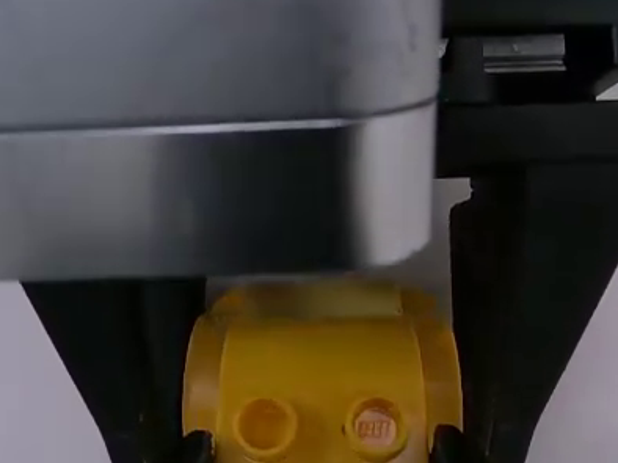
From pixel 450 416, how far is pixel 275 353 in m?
0.030

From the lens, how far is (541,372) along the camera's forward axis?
0.323 ft

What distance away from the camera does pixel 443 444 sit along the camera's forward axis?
0.282ft

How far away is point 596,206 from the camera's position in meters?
0.090

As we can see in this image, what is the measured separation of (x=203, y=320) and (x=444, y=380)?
0.141 ft

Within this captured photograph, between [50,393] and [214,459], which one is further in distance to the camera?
[50,393]

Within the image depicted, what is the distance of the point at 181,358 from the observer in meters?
0.114

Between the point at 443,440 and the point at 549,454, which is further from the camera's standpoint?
the point at 549,454

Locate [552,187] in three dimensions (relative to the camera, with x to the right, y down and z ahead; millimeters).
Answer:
(36, -6, 90)

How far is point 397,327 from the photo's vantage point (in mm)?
98

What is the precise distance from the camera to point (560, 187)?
0.089 m

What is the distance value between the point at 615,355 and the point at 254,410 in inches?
4.07

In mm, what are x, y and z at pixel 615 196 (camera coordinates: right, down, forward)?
(45, -5, 89)

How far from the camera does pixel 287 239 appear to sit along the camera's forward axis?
0.170 ft

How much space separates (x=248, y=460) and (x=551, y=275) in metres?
0.053

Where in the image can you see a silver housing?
[118, 77]

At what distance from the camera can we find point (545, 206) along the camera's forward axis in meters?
0.090

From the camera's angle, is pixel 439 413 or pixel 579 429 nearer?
pixel 439 413
